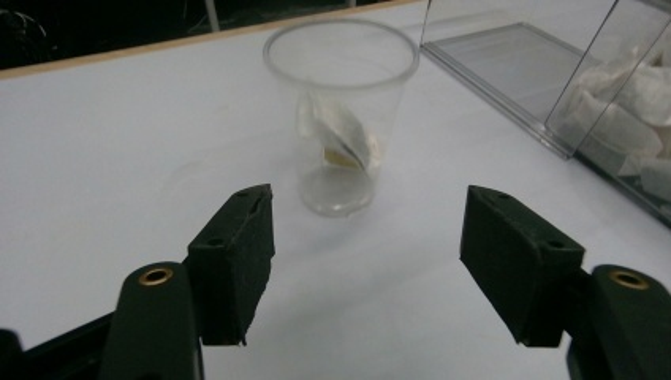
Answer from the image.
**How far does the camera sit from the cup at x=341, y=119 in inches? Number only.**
5.8

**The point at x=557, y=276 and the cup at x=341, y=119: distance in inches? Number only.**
4.0

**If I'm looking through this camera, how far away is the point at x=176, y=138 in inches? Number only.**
10.2

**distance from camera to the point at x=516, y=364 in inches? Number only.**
6.3

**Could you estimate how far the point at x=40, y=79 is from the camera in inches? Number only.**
12.2

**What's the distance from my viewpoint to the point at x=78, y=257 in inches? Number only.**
7.6

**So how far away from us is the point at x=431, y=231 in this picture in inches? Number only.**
8.2

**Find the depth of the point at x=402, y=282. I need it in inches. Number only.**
7.3

